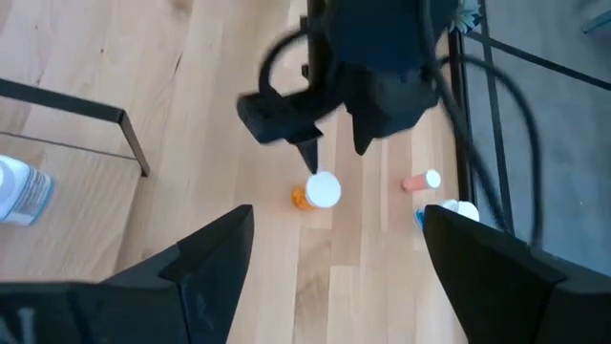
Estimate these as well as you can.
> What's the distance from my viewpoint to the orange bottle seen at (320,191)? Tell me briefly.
It's 0.374 metres away.
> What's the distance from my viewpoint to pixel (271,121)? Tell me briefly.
It's 0.230 metres away.
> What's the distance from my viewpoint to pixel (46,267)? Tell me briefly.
It's 0.279 metres away.
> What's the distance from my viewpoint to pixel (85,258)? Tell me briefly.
It's 0.292 metres away.
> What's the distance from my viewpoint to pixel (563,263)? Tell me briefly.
It's 0.066 metres away.
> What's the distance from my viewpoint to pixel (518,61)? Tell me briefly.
It's 2.228 metres away.
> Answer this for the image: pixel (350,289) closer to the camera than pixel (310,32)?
no
